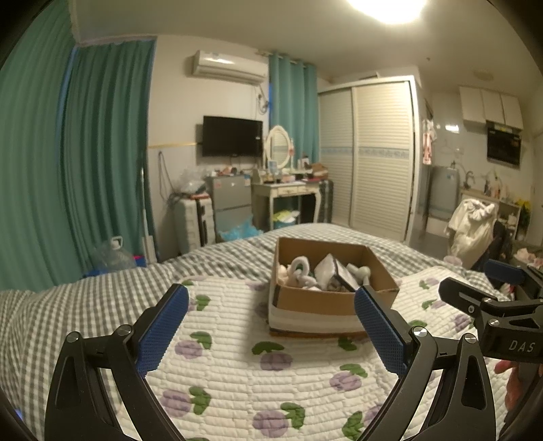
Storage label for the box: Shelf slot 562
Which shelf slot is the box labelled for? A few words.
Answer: Shelf slot 562
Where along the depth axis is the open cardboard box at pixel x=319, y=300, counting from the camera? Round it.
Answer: 29cm
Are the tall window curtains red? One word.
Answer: Teal
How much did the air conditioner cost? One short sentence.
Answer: The photo can't tell me its price.
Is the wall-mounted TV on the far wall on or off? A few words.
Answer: It looks off.
